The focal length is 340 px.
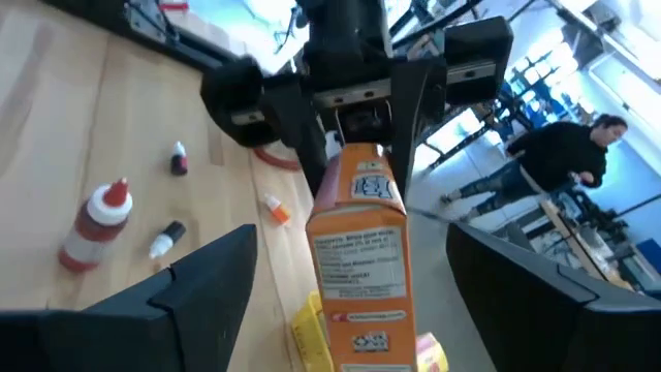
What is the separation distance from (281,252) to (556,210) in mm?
2720

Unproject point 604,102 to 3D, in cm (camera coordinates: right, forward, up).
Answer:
(360.3, 432.0, 103.6)

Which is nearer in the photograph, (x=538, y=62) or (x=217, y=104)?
(x=217, y=104)

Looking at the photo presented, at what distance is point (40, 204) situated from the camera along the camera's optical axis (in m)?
0.304

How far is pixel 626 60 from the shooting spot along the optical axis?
4237 mm

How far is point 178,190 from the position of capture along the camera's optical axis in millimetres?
413

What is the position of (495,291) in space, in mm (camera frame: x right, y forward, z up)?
(41, 82, -27)

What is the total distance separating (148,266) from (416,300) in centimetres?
208.1

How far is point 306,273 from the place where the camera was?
476mm

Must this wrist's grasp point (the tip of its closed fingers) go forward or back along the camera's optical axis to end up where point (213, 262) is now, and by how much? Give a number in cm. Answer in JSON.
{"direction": "back", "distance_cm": 3.3}

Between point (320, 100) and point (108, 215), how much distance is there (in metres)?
0.180

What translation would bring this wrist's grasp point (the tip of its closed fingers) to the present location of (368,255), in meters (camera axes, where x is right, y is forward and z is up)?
(0.006, 0.032, -0.012)

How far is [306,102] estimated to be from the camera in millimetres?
192

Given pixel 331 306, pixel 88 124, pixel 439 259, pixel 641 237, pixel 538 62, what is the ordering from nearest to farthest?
pixel 331 306, pixel 88 124, pixel 439 259, pixel 641 237, pixel 538 62

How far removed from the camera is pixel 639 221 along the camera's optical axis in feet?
10.391

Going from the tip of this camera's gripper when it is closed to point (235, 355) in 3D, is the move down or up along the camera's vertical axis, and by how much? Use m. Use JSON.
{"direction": "down", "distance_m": 0.160}

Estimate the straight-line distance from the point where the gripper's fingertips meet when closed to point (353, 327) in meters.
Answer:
0.069

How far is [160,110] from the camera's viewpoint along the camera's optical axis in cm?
46.8

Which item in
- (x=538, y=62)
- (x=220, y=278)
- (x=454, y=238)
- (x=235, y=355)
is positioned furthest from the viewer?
(x=538, y=62)

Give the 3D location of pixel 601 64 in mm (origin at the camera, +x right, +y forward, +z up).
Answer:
(3658, 4437, 1575)

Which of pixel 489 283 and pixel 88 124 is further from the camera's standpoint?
pixel 88 124

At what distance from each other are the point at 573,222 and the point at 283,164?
112.32 inches

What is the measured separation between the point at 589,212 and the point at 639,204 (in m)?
0.971

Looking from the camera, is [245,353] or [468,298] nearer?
[468,298]

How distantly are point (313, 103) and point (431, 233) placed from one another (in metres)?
2.811

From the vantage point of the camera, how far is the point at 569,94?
4334 mm

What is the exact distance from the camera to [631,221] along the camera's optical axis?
125.76 inches
